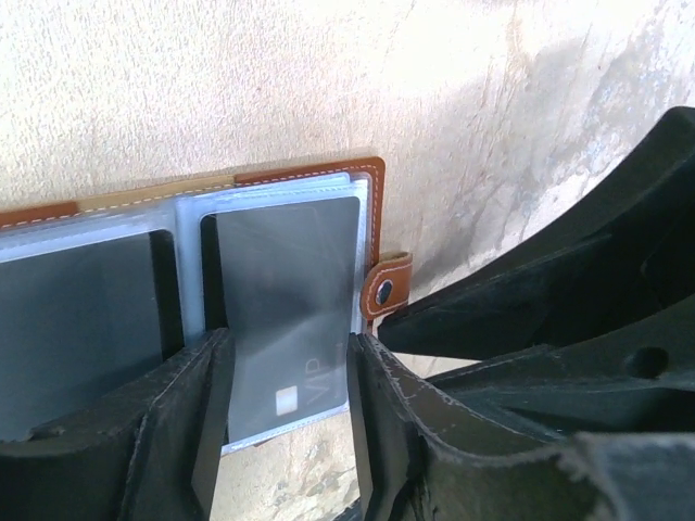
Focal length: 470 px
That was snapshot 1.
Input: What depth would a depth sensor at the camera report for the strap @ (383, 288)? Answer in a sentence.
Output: The camera sees the strap @ (383, 288) at a depth of 18.5 cm.
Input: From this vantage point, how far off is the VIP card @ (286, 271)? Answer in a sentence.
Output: The z-distance from the camera to the VIP card @ (286, 271) is 15.4 cm.
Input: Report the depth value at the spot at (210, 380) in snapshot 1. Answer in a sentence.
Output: Judging by eye, the spot at (210, 380) in snapshot 1 is 11.2 cm from the camera.
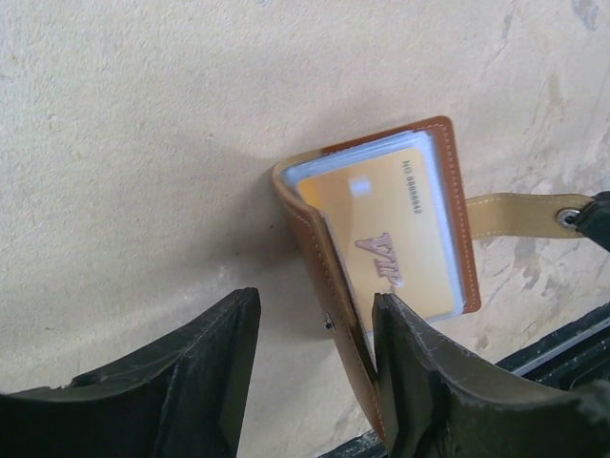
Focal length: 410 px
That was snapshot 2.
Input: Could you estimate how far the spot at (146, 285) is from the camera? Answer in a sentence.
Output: From where the picture was taken, the spot at (146, 285) is about 17.2 cm away.
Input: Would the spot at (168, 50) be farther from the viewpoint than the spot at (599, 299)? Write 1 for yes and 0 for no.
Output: 0
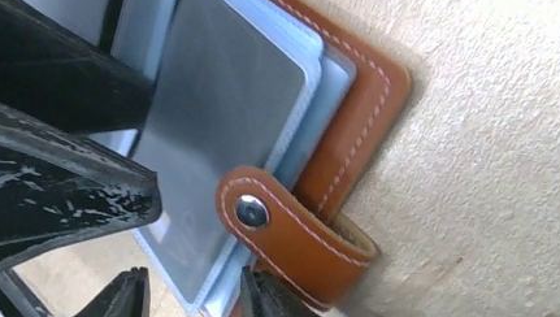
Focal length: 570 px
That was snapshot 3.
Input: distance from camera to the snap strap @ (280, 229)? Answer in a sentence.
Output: Relative to the camera, the snap strap @ (280, 229) sits at a depth of 13.6 cm.
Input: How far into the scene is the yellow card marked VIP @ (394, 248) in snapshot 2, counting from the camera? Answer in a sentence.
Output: The camera's distance to the yellow card marked VIP @ (394, 248) in snapshot 2 comes out to 17.2 cm.
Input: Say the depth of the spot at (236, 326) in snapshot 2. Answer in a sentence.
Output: The distance between the lens and the spot at (236, 326) in snapshot 2 is 11.6 cm.
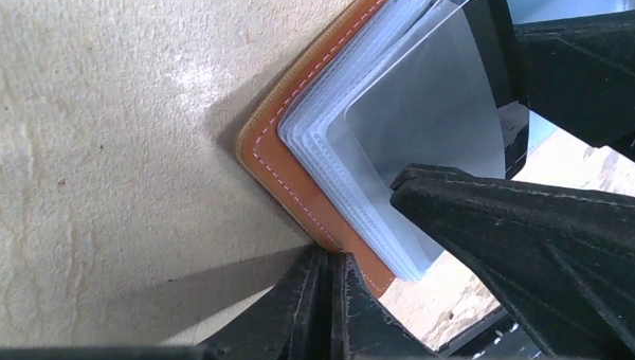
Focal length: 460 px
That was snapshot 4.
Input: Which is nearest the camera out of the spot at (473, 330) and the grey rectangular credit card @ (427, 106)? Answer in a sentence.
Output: Of the spot at (473, 330) and the grey rectangular credit card @ (427, 106), the camera is closer to the grey rectangular credit card @ (427, 106).
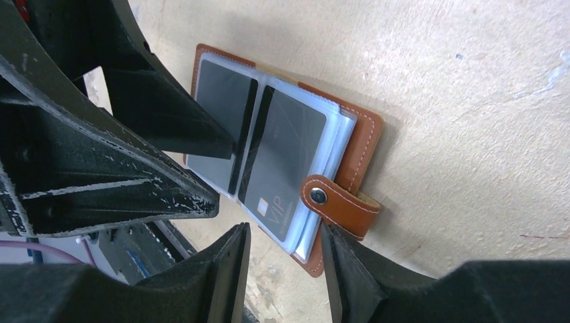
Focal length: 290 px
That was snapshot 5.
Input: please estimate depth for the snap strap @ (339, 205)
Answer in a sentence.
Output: Relative to the camera, the snap strap @ (339, 205) sits at a depth of 14.6 cm.
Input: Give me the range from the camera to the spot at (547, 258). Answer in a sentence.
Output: From the lens, the spot at (547, 258) is about 11.6 cm away.
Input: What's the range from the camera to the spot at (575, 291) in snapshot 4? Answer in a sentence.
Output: The camera sees the spot at (575, 291) in snapshot 4 at a depth of 9.3 cm.
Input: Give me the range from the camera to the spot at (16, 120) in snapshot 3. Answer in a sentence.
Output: The photo places the spot at (16, 120) in snapshot 3 at a depth of 11.6 cm.
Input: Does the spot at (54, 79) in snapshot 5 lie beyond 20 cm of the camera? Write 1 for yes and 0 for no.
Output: 0
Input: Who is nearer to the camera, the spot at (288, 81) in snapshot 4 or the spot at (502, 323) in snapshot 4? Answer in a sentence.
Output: Depth-wise, of the spot at (288, 81) in snapshot 4 and the spot at (502, 323) in snapshot 4, the nearer is the spot at (288, 81) in snapshot 4.
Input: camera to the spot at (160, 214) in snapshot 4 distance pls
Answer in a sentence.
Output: The depth of the spot at (160, 214) in snapshot 4 is 11.1 cm.
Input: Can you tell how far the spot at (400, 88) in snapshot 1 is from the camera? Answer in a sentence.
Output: The depth of the spot at (400, 88) in snapshot 1 is 16.9 cm.
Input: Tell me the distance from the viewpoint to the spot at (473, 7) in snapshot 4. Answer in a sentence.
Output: Relative to the camera, the spot at (473, 7) in snapshot 4 sits at a depth of 11.5 cm.
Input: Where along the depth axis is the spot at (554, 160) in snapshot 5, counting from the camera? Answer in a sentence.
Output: The distance between the lens and the spot at (554, 160) in snapshot 5 is 11.0 cm.
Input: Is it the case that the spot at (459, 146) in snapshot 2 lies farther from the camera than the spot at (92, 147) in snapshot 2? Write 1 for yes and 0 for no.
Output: 1
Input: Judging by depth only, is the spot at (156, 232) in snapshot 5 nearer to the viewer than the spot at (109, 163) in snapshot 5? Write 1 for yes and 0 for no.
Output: 0
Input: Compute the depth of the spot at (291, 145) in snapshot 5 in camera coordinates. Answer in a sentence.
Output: Measured from the camera, the spot at (291, 145) in snapshot 5 is 17.0 cm away.
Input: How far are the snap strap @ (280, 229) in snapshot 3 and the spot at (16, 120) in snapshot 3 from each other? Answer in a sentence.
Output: The actual distance between the snap strap @ (280, 229) in snapshot 3 and the spot at (16, 120) in snapshot 3 is close to 6.5 cm.
